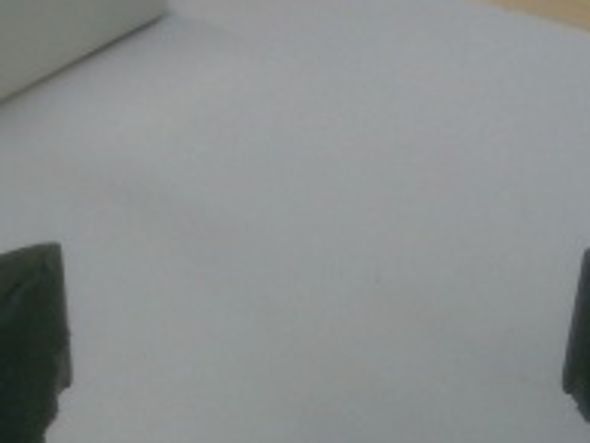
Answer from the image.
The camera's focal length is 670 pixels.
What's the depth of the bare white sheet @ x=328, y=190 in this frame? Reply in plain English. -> The bare white sheet @ x=328, y=190 has a depth from the camera of 301 millimeters.
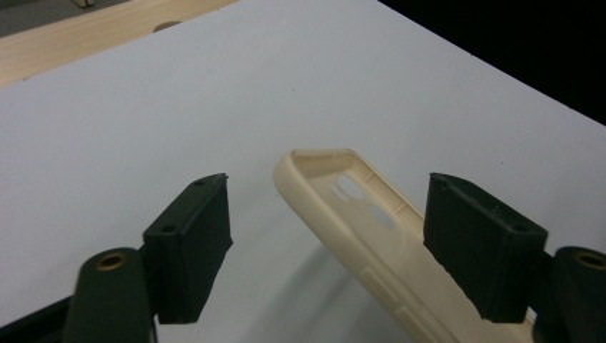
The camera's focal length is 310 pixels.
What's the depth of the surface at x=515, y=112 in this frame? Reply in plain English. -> The surface at x=515, y=112 has a depth from the camera of 334 millimeters.
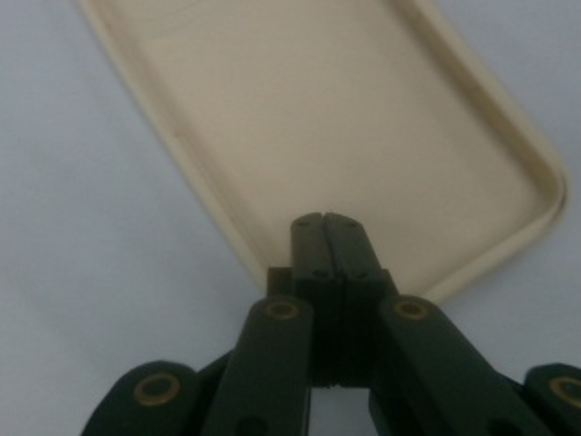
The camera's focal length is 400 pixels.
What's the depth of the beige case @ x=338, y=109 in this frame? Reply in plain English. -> The beige case @ x=338, y=109 has a depth from the camera of 102 millimeters.
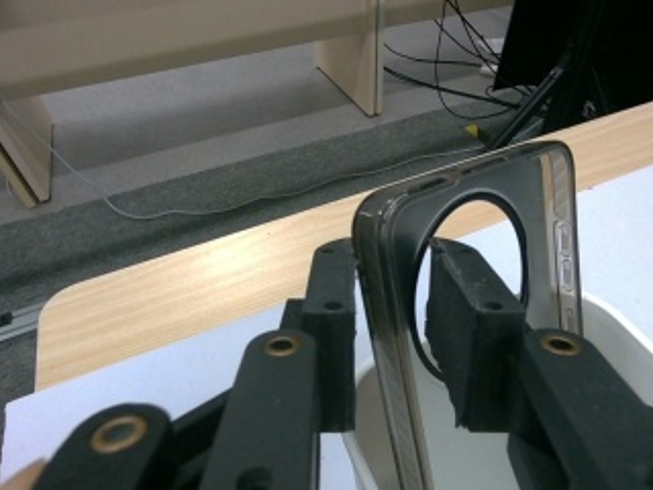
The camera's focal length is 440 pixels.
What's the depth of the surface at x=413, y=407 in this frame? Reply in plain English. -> The surface at x=413, y=407 has a depth from the camera of 96 millimeters.
